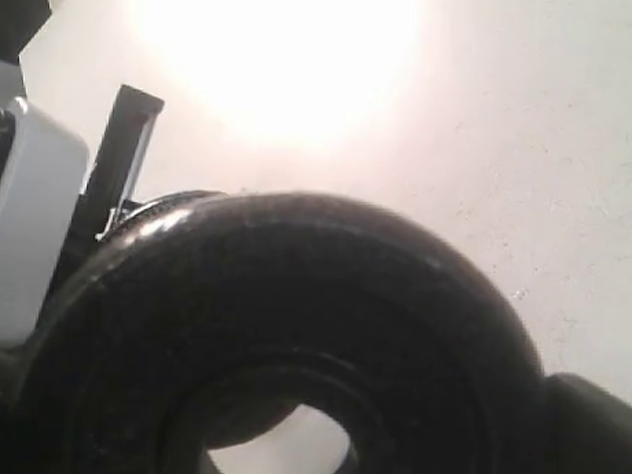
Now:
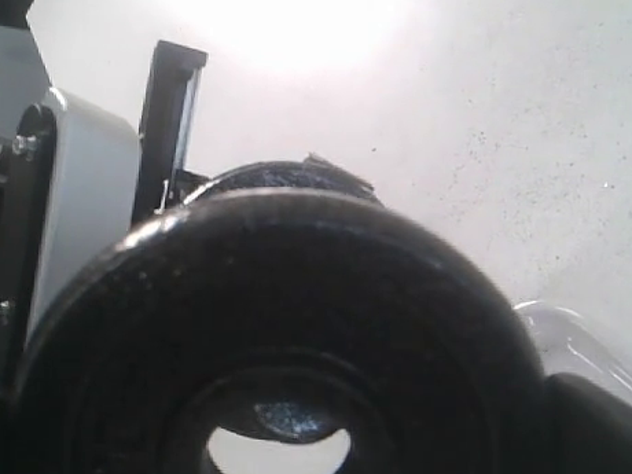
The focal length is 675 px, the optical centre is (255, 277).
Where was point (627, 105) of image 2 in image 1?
[546, 216]
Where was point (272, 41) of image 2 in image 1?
[243, 111]
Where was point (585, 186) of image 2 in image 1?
[502, 284]
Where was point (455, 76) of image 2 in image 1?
[401, 168]
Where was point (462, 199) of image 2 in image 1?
hidden
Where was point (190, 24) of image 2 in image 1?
[170, 83]
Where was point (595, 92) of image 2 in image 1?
[520, 201]
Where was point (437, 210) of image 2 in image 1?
hidden
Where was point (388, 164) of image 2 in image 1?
hidden
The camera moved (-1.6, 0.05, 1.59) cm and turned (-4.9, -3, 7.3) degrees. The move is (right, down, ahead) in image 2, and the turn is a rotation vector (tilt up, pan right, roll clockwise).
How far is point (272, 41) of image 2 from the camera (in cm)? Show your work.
Match in image 1: (243, 111)
Lens distortion: small
Corrected for the turn = (243, 111) rotated by (4.9, 3, -7.3) degrees = (253, 49)
Shift in x = 253 − 272 = -19 px
Pixels from centre = 253 − 255 = -2 px
Depth = (focal length × move right − pixels from centre × move ahead) ÷ shift = (675 × (-1.6) − (-2) × 1.59) ÷ (-19) = (-1080 − (-3.18)) ÷ (-19) = -1076.82 ÷ (-19) = 56.7 cm
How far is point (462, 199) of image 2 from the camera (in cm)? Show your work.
Match in image 1: hidden, so can't triangulate
Depth ≈ 39.1 cm
